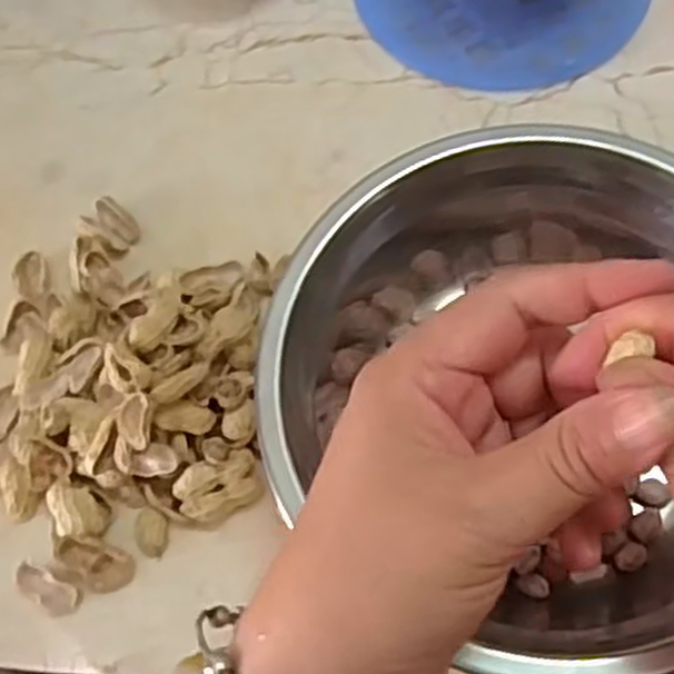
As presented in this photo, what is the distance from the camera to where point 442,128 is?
15.89 inches

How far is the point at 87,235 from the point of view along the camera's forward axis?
1.269 ft

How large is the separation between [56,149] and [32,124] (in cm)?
2.1

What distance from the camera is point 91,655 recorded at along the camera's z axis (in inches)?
13.09

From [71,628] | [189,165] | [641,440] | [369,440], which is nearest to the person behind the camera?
[641,440]

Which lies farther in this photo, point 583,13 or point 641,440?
point 583,13

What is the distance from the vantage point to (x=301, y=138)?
0.412 meters

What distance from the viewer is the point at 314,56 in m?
0.432

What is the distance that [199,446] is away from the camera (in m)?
0.338

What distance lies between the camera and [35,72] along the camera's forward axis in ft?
1.464

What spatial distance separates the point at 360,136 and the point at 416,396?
22.2 centimetres

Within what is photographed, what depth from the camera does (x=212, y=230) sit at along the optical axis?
15.59 inches

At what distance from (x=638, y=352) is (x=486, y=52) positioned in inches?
10.36

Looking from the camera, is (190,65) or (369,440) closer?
(369,440)

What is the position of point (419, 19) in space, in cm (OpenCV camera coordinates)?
(4.2, -16.2, 43.0)

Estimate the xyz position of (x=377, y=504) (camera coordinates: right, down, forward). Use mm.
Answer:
(10, 39, 202)

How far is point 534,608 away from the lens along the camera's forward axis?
312 millimetres

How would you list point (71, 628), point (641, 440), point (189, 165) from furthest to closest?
point (189, 165) → point (71, 628) → point (641, 440)

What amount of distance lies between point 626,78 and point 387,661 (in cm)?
31.4

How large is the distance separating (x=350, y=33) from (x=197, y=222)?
5.14 inches

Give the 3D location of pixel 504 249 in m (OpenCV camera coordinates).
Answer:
(0.075, -0.039, 0.380)

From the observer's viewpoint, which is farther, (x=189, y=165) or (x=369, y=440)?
(x=189, y=165)

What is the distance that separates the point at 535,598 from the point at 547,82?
0.785 feet
